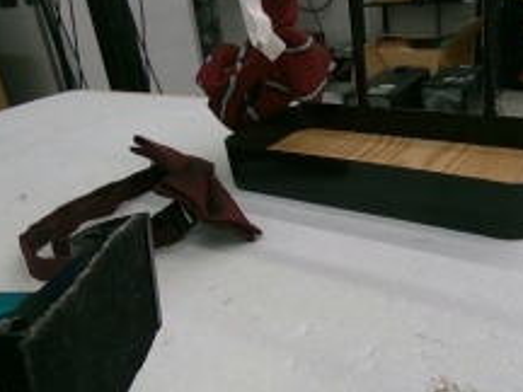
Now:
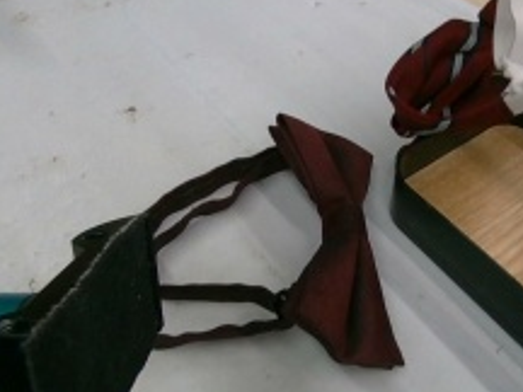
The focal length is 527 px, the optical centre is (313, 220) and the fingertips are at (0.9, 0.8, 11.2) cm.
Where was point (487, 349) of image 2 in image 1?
[321, 216]
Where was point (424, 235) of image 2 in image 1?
[261, 175]
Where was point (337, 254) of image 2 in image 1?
[192, 176]
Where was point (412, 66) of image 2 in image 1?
[209, 70]
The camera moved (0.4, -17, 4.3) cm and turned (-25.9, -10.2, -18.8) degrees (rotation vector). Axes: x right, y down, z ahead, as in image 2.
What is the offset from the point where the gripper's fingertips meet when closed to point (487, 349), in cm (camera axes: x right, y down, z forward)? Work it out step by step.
Same point in image 1: (321, 216)
Lens distortion: small
Corrected for the turn = (321, 216) rotated by (25.9, 10.2, 18.8) degrees = (466, -19)
Shift in y = -19 - 349 = -368 px
Pixels from centre = -19 - 220 = -239 px
Depth = (focal length × move down - pixels from centre × move ahead) / shift = (527 × (-17) - (-239) × 4.3) / (-368) = (-8959 - (-1027.7)) / (-368) = -7931.3 / (-368) = 21.6 cm
Right of the camera = (x - centre x) × depth / focal length = (487 - 313) × 21.6 / 527 = 7.1 cm
Down from the camera = (y - centre y) × depth / focal length = (349 - 220) × 21.6 / 527 = 5.3 cm
From the fingertips = (right, down, depth) - fingertips = (7.1, 5.3, 21.6) - (0.9, 0.8, 11.2) = (6.2, 4.5, 10.4) cm
If I closed now, would that point be between the fingertips? no
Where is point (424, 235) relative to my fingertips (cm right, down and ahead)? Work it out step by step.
Same point in image 1: (261, 175)
Lens distortion: small
Corrected for the turn = (261, 175) rotated by (25.9, 10.2, 18.8) degrees = (418, -91)
Shift in y = -91 - 235 = -326 px
Pixels from centre = -91 - 220 = -311 px
Depth = (focal length × move down - pixels from centre × move ahead) / shift = (527 × (-17) - (-311) × 4.3) / (-326) = (-8959 - (-1337.3)) / (-326) = -7621.7 / (-326) = 23.4 cm
Right of the camera = (x - centre x) × depth / focal length = (424 - 313) × 23.4 / 527 = 4.9 cm
Down from the camera = (y - centre y) × depth / focal length = (235 - 220) × 23.4 / 527 = 0.7 cm
From the fingertips = (right, down, depth) - fingertips = (4.9, 0.7, 23.4) - (0.9, 0.8, 11.2) = (4.0, -0.1, 12.2) cm
If I closed now, would that point be between the fingertips? no
